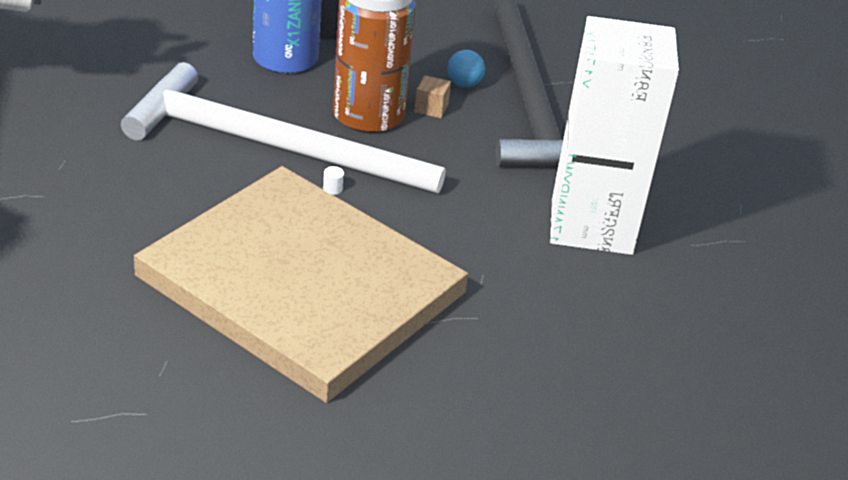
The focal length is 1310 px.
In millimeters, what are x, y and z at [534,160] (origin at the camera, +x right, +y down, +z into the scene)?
(108, -78, 1290)

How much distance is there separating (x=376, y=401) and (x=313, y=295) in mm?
112

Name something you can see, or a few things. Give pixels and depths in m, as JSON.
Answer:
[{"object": "hammer", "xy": [532, 99], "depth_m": 1.360}, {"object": "ball", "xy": [466, 68], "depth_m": 1.381}]

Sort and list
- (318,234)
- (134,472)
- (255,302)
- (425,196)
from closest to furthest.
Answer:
(134,472), (255,302), (318,234), (425,196)

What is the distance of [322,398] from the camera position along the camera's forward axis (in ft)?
3.385

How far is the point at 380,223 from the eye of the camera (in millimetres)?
1176

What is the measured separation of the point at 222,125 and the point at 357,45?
0.510 feet

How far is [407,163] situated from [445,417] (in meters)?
0.305

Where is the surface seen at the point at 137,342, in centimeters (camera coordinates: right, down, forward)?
(-23.2, 8.3, 106.5)

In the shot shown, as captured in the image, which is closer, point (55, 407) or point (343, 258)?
point (55, 407)

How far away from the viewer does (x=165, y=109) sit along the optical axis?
1.299 meters

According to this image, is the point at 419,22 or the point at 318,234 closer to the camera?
the point at 318,234

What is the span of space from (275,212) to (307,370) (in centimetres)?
19.9

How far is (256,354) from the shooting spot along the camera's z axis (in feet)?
3.487

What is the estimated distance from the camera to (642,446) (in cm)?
102.7

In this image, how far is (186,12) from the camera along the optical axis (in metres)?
1.477

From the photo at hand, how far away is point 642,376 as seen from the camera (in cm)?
108.9

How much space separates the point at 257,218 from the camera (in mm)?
1165
